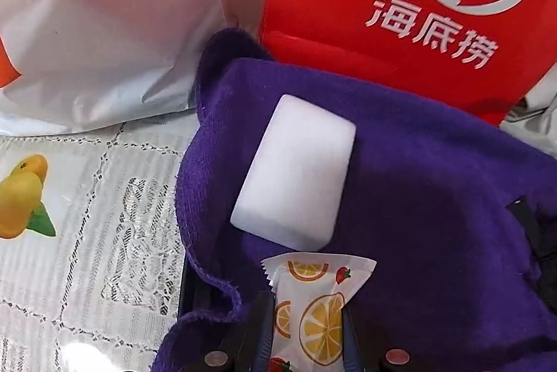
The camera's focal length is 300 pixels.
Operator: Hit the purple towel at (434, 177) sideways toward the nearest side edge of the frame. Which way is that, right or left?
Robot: right
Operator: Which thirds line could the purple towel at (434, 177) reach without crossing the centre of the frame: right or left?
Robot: right
